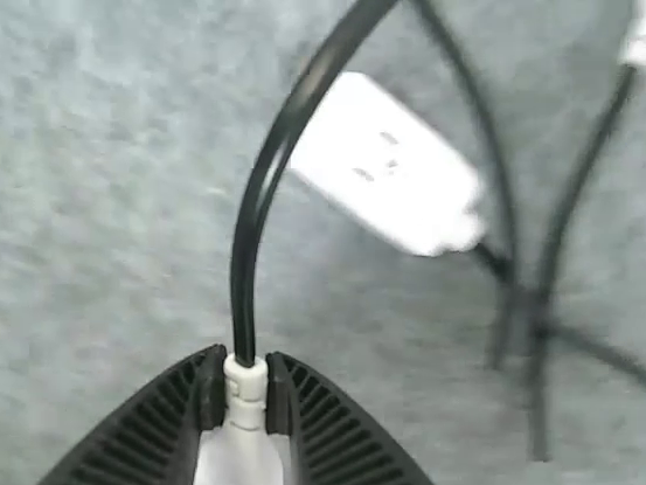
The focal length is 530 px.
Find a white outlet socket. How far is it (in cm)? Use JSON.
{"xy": [389, 164], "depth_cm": 14.5}
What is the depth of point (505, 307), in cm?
17.7
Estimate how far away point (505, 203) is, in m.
0.171
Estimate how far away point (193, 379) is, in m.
0.116
